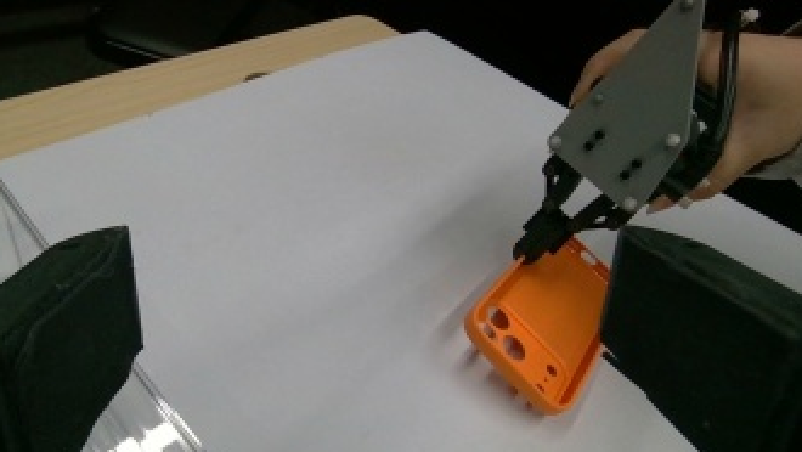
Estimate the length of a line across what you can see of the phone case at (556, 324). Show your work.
Real size ≈ 7.7 cm
Endpoints: (505, 273), (594, 362)
Size in the image = sqrt((594 - 505)^2 + (362 - 273)^2) = 126 px
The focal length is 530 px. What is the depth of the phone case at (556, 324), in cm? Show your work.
Depth = focal length * real size / size in the image = 530 * 7.7 / 126 = 32.4 cm
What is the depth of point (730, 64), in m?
0.25
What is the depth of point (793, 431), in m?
0.07
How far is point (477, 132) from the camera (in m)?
0.52
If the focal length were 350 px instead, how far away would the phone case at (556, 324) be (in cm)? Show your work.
Depth = focal length * real size / size in the image = 350 * 7.7 / 126 = 21.4 cm
